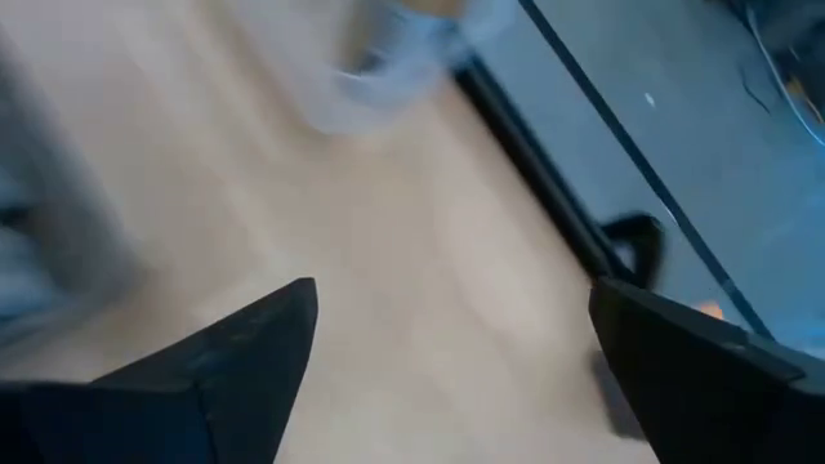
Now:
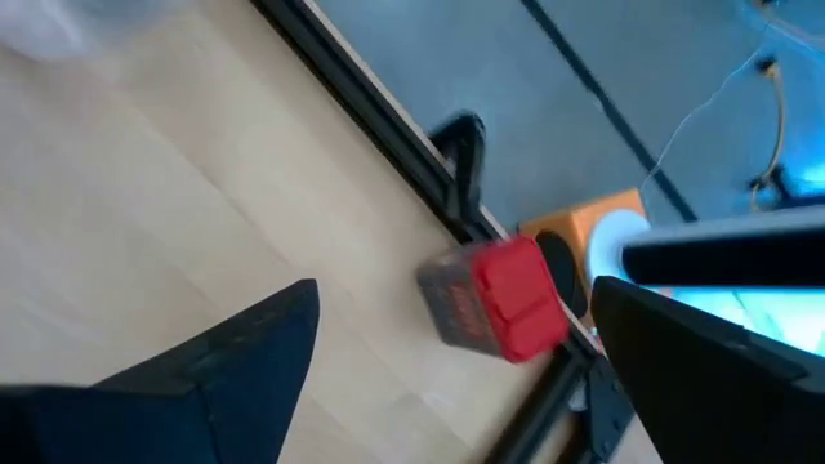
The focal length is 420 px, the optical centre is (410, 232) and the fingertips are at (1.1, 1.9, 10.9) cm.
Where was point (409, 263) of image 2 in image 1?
[582, 345]
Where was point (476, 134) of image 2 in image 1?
[656, 233]
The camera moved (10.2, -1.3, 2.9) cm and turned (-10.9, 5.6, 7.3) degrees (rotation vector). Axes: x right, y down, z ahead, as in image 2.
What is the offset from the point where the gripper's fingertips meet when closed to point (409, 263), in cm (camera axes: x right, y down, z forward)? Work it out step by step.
In image 1: (582, 345)
Lens distortion: small
Corrected for the turn = (582, 345) rotated by (10.9, -5.6, -7.3) degrees = (539, 242)
Parallax in x = 539 - 409 = 130 px
Pixels from centre = 539 - 410 = 129 px
Depth = (focal length × move right - pixels from centre × move ahead) / parallax = (420 × 10.2 - 129 × 2.9) / 130 = (4284 - 374.1) / 130 = 3909.9 / 130 = 30.1 cm
Right of the camera = (x - centre x) × depth / focal length = (409 - 410) × 30.1 / 420 = -0.1 cm
Down from the camera = (y - centre y) × depth / focal length = (263 - 232) × 30.1 / 420 = 2.2 cm
Offset = (right, down, depth) - fingertips = (-0.1, 2.2, 30.1) - (1.1, 1.9, 10.9) = (-1.2, 0.3, 19.2) cm
Between the fingers? no
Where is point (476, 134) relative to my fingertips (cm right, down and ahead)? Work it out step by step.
In image 1: (656, 233)
Lens distortion: small
Corrected for the turn = (656, 233) rotated by (10.9, -5.6, -7.3) degrees = (602, 126)
Parallax in x = 602 - 476 = 126 px
Pixels from centre = 602 - 410 = 192 px
Depth = (focal length × move right - pixels from centre × move ahead) / parallax = (420 × 10.2 - 192 × 2.9) / 126 = (4284 - 556.8) / 126 = 3727.2 / 126 = 29.6 cm
Right of the camera = (x - centre x) × depth / focal length = (476 - 410) × 29.6 / 420 = 4.7 cm
Down from the camera = (y - centre y) × depth / focal length = (134 - 232) × 29.6 / 420 = -6.9 cm
Offset = (right, down, depth) - fingertips = (4.7, -6.9, 29.6) - (1.1, 1.9, 10.9) = (3.6, -8.8, 18.7) cm
Between the fingers? no
